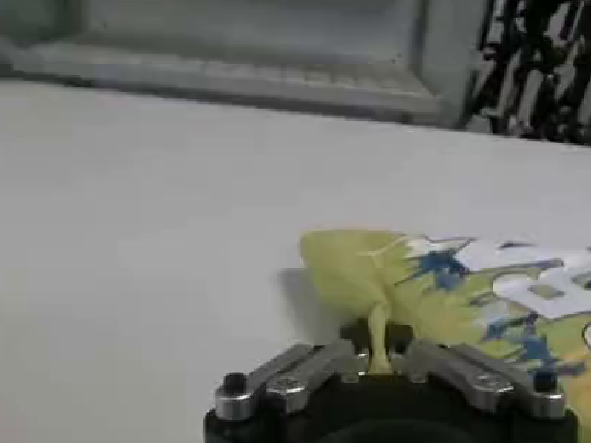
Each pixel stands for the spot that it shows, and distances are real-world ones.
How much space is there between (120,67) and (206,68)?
171 millimetres

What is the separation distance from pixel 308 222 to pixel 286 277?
0.239 feet

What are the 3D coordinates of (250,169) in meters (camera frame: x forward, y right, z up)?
(0.419, -0.038, 0.046)

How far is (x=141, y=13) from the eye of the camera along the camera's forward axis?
1280 millimetres

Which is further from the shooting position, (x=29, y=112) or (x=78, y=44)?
(x=78, y=44)

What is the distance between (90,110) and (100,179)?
0.18m

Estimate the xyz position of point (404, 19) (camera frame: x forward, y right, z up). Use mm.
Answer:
(1276, 305, 565)

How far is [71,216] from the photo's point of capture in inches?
12.65

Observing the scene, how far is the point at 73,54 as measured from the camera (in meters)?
1.03

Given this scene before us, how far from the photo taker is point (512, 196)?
0.42 meters

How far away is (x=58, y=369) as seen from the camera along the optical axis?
0.21 metres

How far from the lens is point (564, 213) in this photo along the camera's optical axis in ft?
1.30

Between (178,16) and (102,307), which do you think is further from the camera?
(178,16)

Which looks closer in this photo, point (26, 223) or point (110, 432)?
point (110, 432)

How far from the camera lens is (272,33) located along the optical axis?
4.262 feet

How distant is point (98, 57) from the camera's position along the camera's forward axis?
1023 mm

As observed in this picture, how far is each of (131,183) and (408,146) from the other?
295 millimetres

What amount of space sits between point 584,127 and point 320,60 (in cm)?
73.6

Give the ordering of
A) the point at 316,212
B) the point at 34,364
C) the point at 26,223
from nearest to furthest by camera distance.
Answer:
the point at 34,364 → the point at 26,223 → the point at 316,212

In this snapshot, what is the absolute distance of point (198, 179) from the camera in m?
0.39

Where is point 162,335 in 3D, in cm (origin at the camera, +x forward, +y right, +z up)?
(23.0, -6.2, -5.4)

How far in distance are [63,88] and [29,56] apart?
523 millimetres

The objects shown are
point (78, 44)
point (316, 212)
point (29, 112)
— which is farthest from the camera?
point (78, 44)
